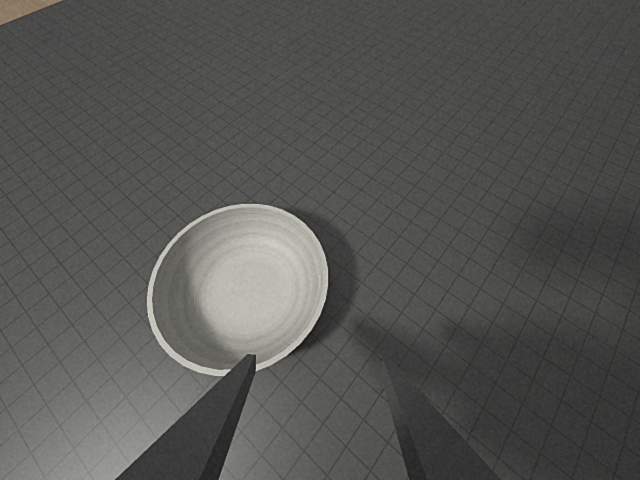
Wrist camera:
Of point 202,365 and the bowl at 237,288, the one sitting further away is the bowl at 237,288.
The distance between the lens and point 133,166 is 26cm.
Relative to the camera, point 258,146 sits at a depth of 27cm.
